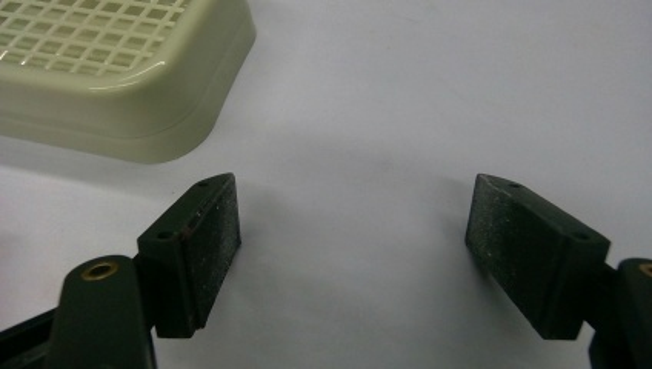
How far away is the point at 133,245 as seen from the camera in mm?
103

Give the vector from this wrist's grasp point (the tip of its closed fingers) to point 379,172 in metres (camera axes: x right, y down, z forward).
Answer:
(0.009, -0.010, 0.002)

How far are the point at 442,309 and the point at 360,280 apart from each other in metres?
0.024

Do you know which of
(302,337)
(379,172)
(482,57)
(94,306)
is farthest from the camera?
(482,57)

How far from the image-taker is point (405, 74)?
0.136 meters

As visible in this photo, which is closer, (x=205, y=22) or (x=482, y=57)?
(x=205, y=22)

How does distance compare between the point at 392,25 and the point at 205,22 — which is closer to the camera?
the point at 205,22

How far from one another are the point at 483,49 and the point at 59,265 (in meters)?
0.175

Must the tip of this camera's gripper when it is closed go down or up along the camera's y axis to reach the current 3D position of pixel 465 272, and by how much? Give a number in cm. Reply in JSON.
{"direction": "down", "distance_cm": 2.0}

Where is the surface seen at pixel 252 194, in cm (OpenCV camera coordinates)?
(-2.4, 0.3, 11.1)

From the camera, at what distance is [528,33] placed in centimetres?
14.8

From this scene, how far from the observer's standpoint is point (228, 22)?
0.121 metres

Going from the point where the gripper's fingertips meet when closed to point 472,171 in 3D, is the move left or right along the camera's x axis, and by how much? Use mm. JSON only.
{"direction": "right", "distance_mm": 42}

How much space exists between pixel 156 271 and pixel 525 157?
11.8 centimetres

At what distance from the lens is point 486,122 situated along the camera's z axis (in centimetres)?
12.4

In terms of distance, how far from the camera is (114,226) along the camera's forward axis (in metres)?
0.106

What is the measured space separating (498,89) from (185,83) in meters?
0.116

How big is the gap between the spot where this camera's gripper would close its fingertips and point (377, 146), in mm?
23

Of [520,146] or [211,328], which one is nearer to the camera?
[211,328]

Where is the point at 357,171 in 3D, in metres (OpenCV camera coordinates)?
(0.011, -0.004, 0.114)

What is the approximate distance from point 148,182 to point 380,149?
0.081 m

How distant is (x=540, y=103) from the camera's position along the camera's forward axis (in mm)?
128

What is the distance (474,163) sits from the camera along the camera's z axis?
11.6 cm

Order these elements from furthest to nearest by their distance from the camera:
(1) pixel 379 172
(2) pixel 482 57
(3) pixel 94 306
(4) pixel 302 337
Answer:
(2) pixel 482 57 > (1) pixel 379 172 > (4) pixel 302 337 > (3) pixel 94 306

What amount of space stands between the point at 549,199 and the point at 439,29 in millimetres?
87

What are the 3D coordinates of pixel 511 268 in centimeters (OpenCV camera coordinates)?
(4.1, 1.9, 7.4)

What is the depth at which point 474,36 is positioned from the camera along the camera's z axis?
0.481 ft
